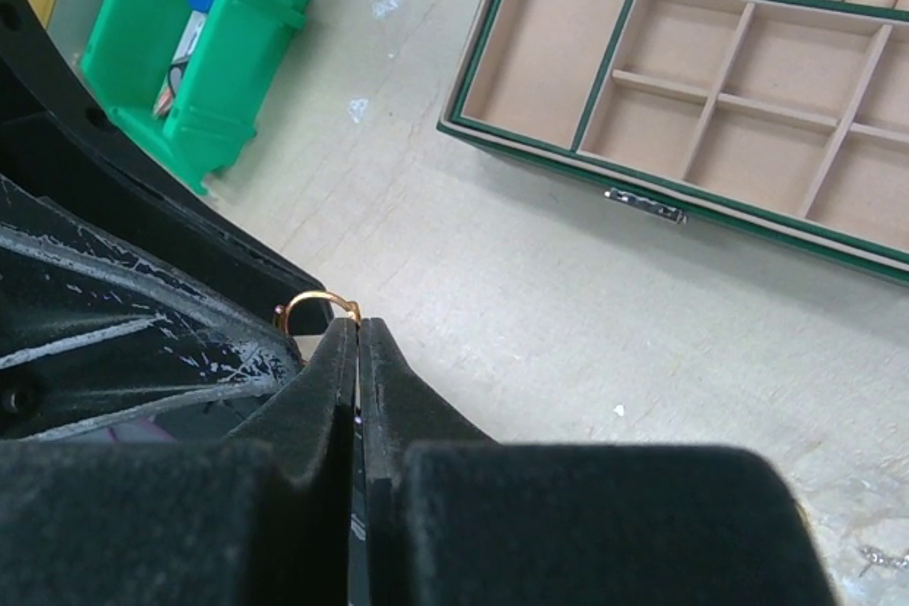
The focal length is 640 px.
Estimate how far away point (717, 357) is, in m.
0.322
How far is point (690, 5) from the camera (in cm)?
28.7
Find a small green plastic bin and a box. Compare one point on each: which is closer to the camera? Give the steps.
Small green plastic bin: at (195, 141), depth ~ 44.3 cm
Box: at (760, 109), depth ~ 26.6 cm
Compare the depths: 26.6 < 44.3
Closer: box
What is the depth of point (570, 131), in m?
0.314
